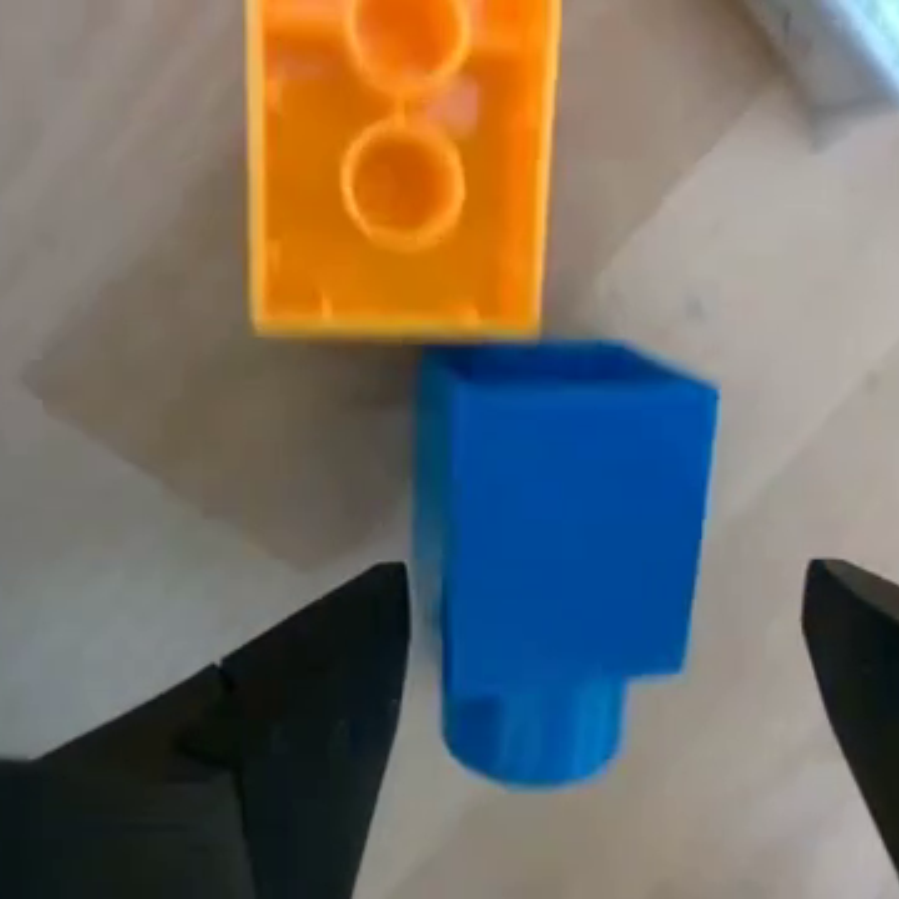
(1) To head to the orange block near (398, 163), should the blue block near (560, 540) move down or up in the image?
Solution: up
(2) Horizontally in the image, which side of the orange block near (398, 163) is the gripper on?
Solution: right
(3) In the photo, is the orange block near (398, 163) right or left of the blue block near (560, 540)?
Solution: left
